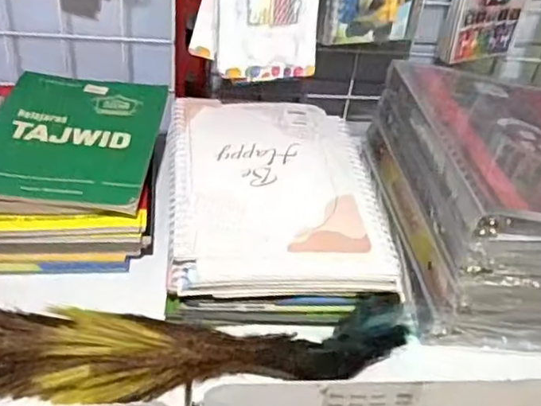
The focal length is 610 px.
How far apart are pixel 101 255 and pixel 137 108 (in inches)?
6.06

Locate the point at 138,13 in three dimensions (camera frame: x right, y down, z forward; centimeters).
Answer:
(-14.4, -20.7, 65.3)

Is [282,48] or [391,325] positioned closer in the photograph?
[391,325]

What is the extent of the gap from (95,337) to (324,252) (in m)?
0.163

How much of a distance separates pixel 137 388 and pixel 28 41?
1.482ft

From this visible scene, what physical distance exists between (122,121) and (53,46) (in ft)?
0.682

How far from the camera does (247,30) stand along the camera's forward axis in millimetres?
496

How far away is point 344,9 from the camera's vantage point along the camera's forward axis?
0.537 meters

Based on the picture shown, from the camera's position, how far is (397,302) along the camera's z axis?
46.1cm

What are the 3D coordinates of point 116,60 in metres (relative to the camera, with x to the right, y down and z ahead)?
(-0.177, -0.165, 0.693)

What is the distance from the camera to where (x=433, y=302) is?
1.476 ft

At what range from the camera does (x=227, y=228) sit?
0.430 m

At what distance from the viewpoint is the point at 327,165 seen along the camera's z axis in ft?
1.655

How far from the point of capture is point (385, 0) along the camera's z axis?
0.542 m

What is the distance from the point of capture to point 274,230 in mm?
432

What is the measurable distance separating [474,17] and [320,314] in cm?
33.1

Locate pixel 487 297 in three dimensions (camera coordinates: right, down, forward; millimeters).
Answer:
(155, 67, 436)

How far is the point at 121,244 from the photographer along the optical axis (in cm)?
46.3

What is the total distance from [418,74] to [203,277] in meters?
0.295
